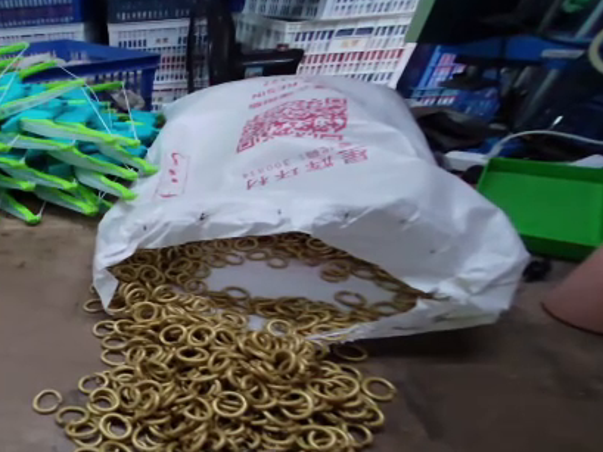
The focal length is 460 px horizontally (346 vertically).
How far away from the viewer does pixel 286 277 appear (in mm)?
655

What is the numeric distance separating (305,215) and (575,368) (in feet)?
1.09

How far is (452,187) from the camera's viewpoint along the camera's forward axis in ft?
1.96

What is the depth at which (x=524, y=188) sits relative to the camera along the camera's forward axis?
92.0cm

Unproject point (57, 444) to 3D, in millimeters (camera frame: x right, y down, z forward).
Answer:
(-183, 247, 329)

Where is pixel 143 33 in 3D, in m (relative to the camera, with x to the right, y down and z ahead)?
(-0.798, -1.401, 2.553)

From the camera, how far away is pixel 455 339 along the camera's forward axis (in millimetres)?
594

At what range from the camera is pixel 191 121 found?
2.718ft

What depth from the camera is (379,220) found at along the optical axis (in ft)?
1.67

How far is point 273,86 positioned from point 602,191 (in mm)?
509

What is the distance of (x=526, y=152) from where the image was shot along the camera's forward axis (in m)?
1.13

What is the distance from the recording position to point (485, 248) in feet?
1.90

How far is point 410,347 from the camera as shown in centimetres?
56.2

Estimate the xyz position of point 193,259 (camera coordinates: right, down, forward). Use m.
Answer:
(-0.128, 0.056, 0.623)
